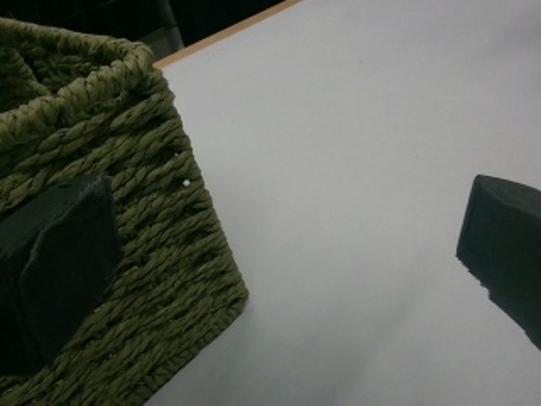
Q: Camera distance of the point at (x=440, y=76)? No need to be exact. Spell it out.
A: Thirty-two centimetres.
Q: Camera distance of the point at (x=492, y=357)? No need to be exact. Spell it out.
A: Fourteen centimetres.
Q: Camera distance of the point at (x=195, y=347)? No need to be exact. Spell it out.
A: Sixteen centimetres.
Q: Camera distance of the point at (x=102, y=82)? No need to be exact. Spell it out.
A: Ten centimetres.
